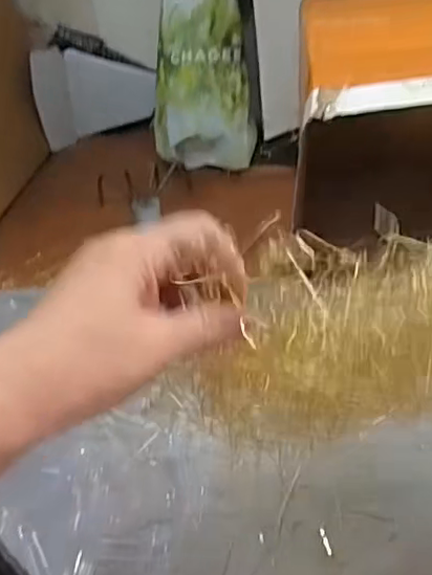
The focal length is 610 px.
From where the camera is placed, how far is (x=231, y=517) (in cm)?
43.4

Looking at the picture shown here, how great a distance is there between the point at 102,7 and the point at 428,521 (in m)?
0.793

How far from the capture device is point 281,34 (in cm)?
74.7

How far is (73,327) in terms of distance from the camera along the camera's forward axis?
0.229 meters

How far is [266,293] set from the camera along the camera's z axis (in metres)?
0.291

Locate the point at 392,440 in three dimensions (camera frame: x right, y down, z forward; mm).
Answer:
(136, 118, 466)

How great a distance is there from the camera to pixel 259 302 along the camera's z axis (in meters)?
0.289

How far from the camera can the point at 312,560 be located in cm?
40.7

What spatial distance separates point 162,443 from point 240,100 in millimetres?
488

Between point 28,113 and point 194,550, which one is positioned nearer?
point 194,550

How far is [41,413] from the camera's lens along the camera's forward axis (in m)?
0.219

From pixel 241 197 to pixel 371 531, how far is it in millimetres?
491

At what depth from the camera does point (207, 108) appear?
30.35 inches

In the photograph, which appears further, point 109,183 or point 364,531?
point 109,183

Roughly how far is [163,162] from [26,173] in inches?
8.27

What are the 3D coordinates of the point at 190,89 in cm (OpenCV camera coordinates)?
(-3.3, -25.2, 76.7)

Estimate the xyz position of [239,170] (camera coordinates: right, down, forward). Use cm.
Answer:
(3.2, -15.9, 81.9)

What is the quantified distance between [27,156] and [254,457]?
59.4 centimetres

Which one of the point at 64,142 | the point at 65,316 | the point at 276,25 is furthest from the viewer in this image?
the point at 64,142

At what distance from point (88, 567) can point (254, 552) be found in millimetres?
113

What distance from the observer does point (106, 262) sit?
0.244 metres

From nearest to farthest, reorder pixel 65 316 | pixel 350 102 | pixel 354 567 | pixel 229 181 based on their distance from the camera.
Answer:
pixel 65 316 → pixel 354 567 → pixel 350 102 → pixel 229 181

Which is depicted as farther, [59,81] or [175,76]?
[59,81]
